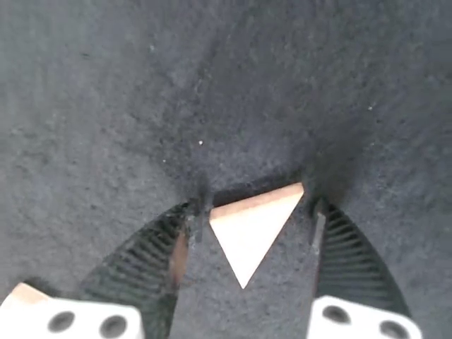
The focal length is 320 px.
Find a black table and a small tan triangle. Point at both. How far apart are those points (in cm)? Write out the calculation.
Black table: pixel (106, 85), depth ≈ 10.4 cm
Small tan triangle: pixel (251, 229), depth ≈ 11.2 cm
Difference in the image plane ≈ 6.7 cm
Depth difference = 11.2 - 10.4 = 0.8 cm
Straight-line distance = sqrt(difference in the image plane^2 + depth difference^2) = sqrt(6.7^2 + 0.8^2) = 6.7 cm
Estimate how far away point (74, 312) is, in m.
0.074
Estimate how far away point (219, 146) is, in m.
0.110
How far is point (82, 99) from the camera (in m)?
0.106
